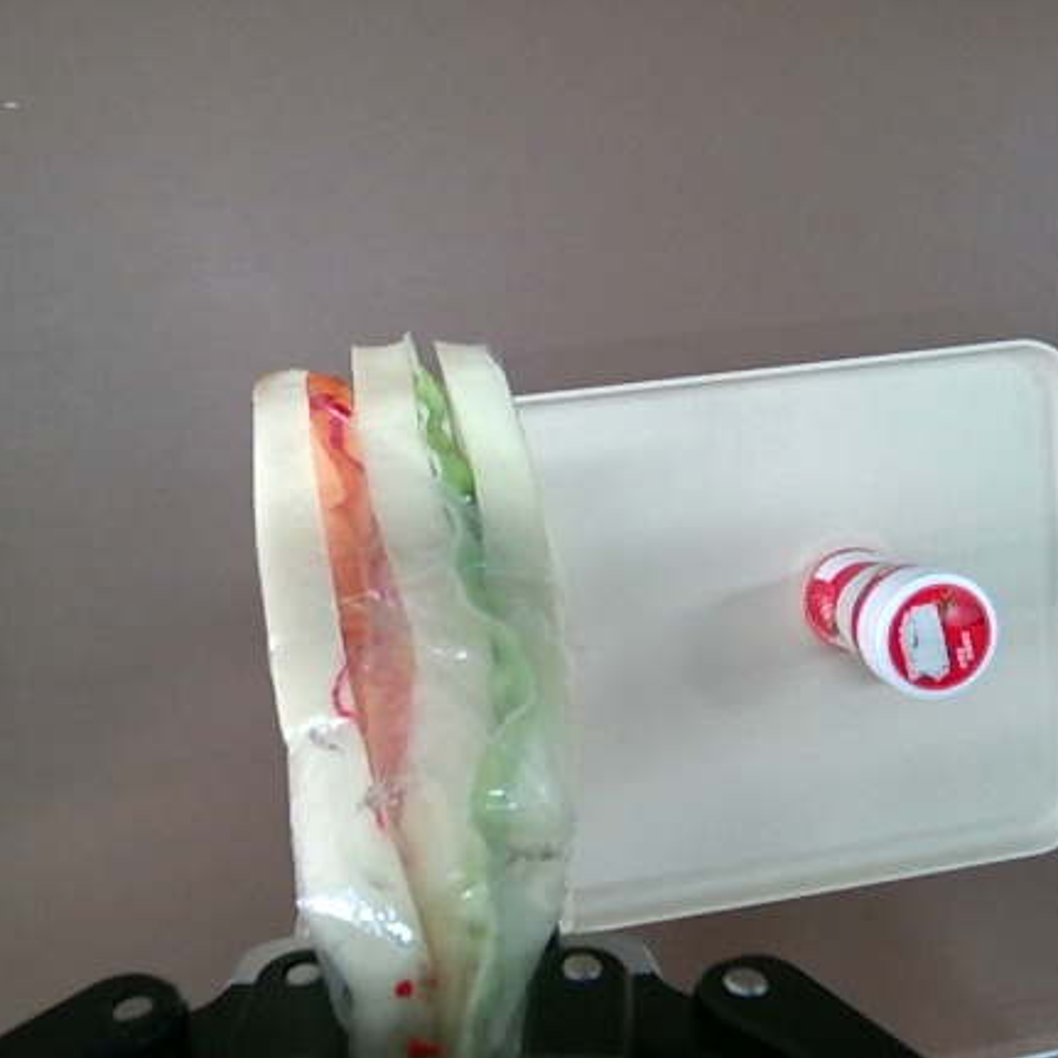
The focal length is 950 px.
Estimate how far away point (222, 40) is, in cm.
40.7
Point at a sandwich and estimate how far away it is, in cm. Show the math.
Pixel: (416, 614)
Edges: (287, 744), (570, 713)
Size in pixels = sqrt((570 - 287)^2 + (744 - 713)^2) = 285 px
Real size: about 4.1 cm
Distance from the camera = focal length * real size / size in pixels = 950 * 4.1 / 285 = 13.7 cm
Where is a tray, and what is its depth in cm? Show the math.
Pixel: (754, 772)
Edges: (797, 368), (853, 885)
Size in pixels = sqrt((853 - 797)^2 + (885 - 368)^2) = 520 px
Real size: about 26.8 cm
Distance from the camera = focal length * real size / size in pixels = 950 * 26.8 / 520 = 49.0 cm
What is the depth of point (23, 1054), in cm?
9.9
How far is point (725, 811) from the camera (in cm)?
47.9
